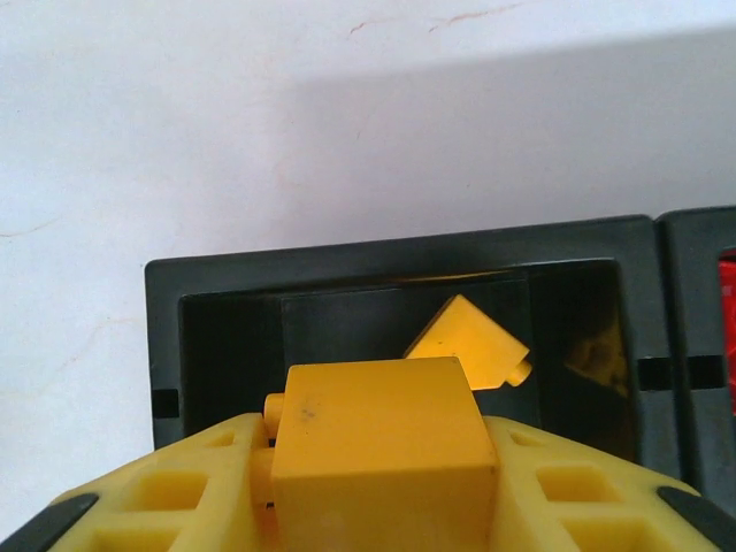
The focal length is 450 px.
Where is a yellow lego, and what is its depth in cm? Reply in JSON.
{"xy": [461, 332], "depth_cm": 14.3}
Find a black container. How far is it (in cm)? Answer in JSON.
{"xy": [573, 288], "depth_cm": 12.8}
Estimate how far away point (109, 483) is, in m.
0.07
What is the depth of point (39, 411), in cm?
19.8
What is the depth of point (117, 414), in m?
0.19
